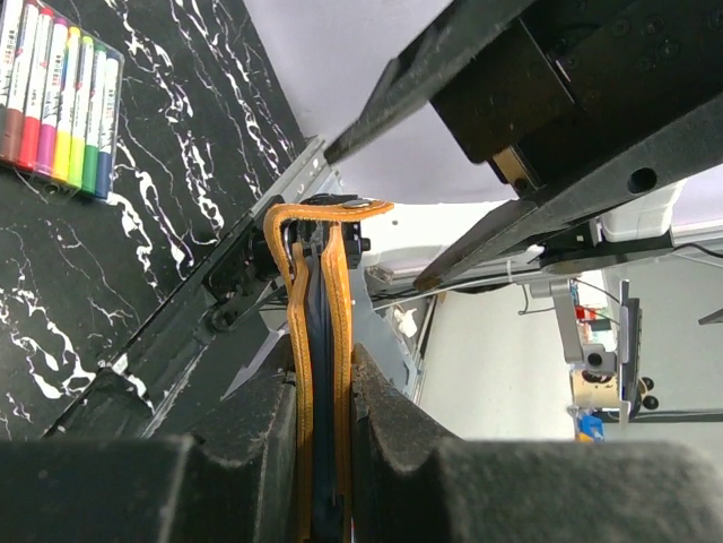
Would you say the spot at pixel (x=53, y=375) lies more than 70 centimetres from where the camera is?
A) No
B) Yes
A)
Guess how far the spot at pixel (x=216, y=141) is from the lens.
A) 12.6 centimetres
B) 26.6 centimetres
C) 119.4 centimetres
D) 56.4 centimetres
D)
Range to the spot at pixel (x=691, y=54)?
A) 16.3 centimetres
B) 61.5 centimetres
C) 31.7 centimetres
A)
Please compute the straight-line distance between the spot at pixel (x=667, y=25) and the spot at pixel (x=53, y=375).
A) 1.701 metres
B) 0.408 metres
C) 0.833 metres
B)
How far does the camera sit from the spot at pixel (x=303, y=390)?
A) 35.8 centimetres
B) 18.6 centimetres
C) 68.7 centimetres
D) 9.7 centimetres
D)
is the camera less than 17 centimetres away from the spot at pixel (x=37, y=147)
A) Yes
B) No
B)
